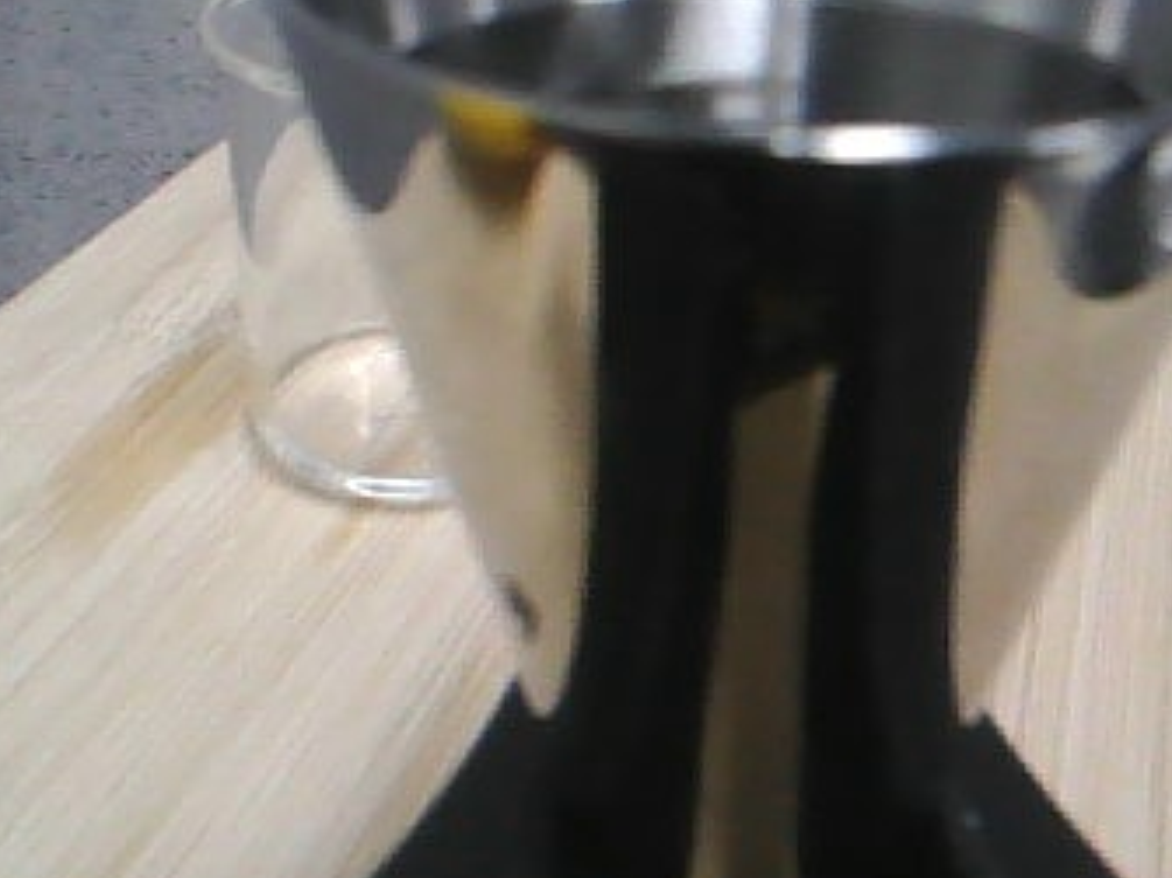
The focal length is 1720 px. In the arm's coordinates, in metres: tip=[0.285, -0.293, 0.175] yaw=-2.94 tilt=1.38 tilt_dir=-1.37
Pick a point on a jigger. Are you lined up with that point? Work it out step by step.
Jigger: pixel (778, 201)
Spot straight below the gripper: below the image
Gap right in the image: about -0.001 m
Gap up in the image: about -0.033 m (measured parallel to the ground, though from here the point appears above the landing spot)
Image right, in the arm's axes = (cos(yaw), sin(yaw)) = (cos(-2.94), sin(-2.94)) = (-0.980, -0.200)
Image up, in the arm's axes = (-sin(yaw), cos(yaw)) = (0.200, -0.980)
Move = gap right * image right + gap up * image up = -0.001 * (-0.980, -0.200) + (-0.033) * (0.200, -0.980) = (-0.006, 0.033) m
Target = tip + move = (0.285, -0.293) + (-0.006, 0.033) = (0.279, -0.260) m
Distance to move = sqrt((-0.006)^2 + 0.033^2) = 0.034 m
Lined up (within 0.02 m)? 0.034 >= 0.02, so no
